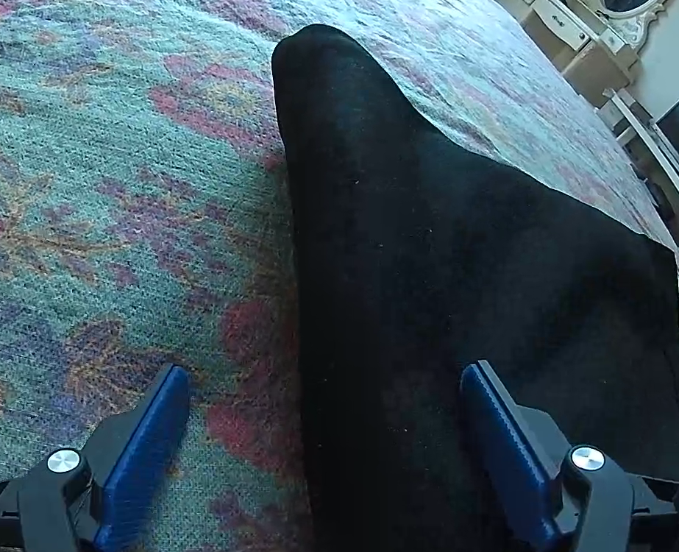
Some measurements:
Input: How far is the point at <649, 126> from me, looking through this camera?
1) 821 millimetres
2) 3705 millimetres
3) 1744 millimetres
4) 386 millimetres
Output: 3
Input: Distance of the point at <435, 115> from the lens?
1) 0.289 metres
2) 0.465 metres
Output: 1
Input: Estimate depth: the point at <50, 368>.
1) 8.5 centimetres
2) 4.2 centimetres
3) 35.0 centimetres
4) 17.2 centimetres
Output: 1
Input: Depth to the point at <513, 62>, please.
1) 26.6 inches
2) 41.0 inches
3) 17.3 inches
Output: 1
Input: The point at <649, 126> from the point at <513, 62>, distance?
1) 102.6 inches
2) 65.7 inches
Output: 2
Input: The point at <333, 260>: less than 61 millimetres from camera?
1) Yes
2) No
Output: 2
